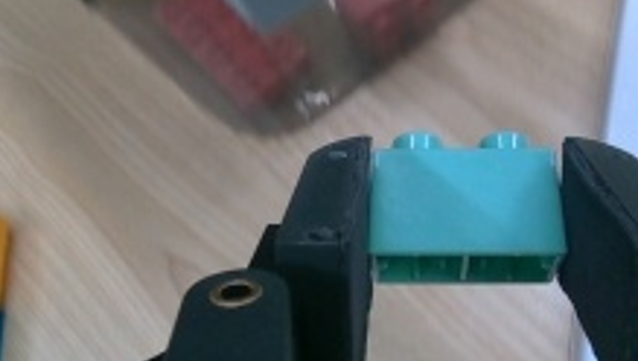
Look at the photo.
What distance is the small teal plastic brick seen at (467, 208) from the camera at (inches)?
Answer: 3.7
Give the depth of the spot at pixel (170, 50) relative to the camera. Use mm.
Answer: 178
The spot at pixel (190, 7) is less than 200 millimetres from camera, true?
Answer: yep
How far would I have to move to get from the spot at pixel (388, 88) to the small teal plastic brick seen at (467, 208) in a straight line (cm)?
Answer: 14.7
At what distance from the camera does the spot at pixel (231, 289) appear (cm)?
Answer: 7.2
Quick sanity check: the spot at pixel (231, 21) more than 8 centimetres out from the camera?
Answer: yep
